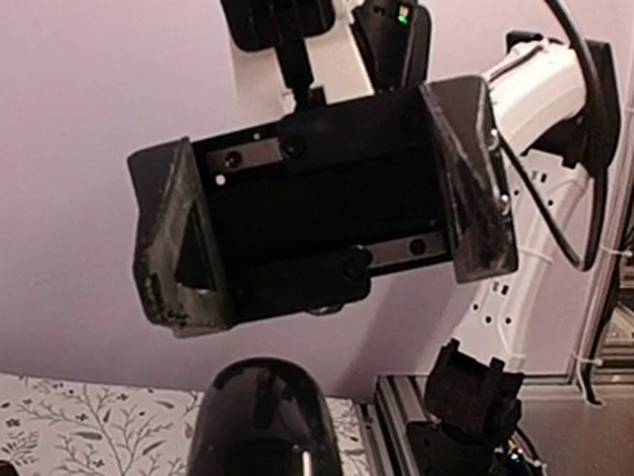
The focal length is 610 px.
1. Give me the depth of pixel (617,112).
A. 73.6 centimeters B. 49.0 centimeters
B.
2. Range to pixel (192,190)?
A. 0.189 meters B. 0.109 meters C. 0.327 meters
A.
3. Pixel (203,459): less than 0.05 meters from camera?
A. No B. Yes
A.
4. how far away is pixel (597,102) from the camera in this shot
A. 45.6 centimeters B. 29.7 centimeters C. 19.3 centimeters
A.
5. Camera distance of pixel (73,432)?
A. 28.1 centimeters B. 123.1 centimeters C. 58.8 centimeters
C.
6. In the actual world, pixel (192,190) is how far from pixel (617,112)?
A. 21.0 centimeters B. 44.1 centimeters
B.
